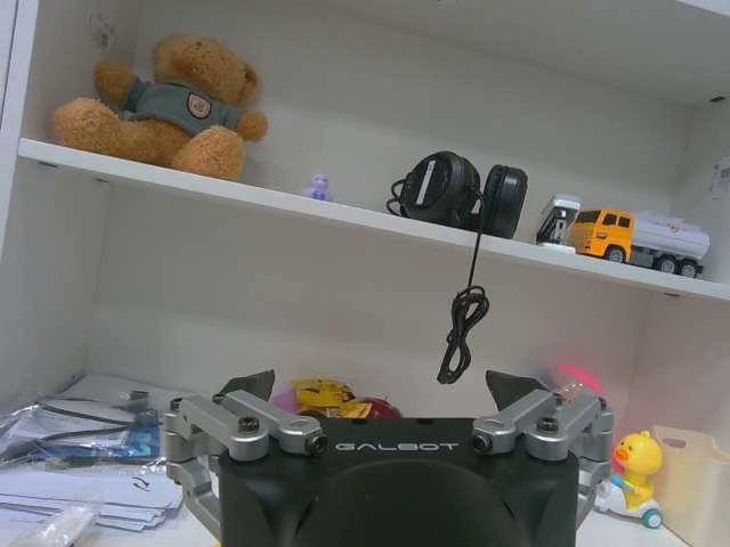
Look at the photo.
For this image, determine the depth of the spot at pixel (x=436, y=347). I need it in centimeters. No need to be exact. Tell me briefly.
The spot at pixel (x=436, y=347) sits 78 cm from the camera.
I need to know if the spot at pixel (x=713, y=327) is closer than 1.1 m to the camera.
yes
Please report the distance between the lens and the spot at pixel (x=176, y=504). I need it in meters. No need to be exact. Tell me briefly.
From the viewpoint of this photo, the spot at pixel (x=176, y=504) is 0.45 m away.
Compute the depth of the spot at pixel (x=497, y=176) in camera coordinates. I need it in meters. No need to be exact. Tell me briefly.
The z-distance from the camera to the spot at pixel (x=497, y=176) is 0.55 m.
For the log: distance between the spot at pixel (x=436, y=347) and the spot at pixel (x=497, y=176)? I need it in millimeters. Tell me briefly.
Going straight from the spot at pixel (x=436, y=347) to the spot at pixel (x=497, y=176) covers 340 mm.
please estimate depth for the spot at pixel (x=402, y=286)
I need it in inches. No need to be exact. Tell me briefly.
From where the picture was taken, the spot at pixel (x=402, y=286) is about 30 in away.
